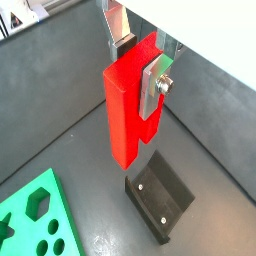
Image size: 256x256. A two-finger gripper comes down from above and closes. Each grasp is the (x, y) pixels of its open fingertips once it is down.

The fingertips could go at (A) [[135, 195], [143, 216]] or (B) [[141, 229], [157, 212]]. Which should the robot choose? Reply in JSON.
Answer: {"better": "B", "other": "too_narrow"}

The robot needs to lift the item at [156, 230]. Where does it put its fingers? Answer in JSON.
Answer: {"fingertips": [[138, 218], [148, 206]]}

